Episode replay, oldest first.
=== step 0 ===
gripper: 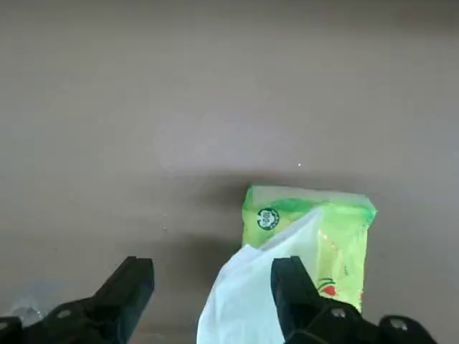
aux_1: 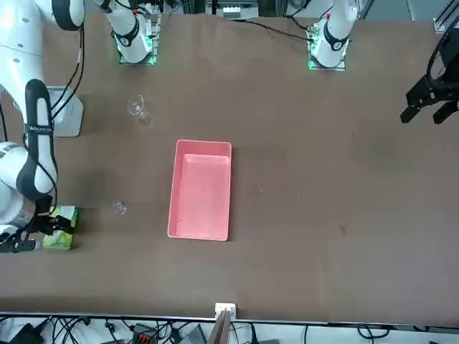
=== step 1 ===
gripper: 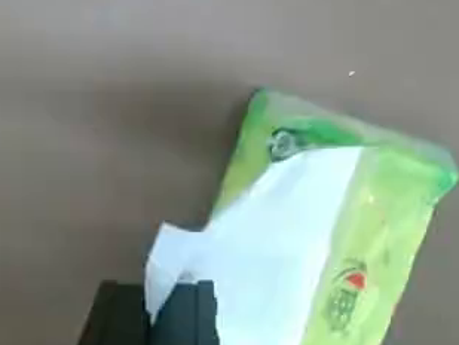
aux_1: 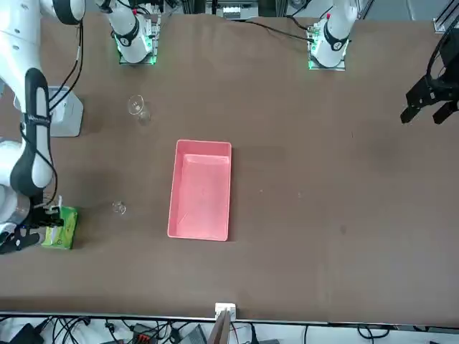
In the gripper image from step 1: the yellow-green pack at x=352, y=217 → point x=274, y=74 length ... 9 cm
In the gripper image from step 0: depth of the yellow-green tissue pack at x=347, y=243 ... 19 cm
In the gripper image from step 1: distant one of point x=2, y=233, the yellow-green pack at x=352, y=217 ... Point x=2, y=233
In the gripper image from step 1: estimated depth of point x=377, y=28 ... 30 cm
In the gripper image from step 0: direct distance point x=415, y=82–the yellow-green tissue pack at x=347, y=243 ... 17 cm
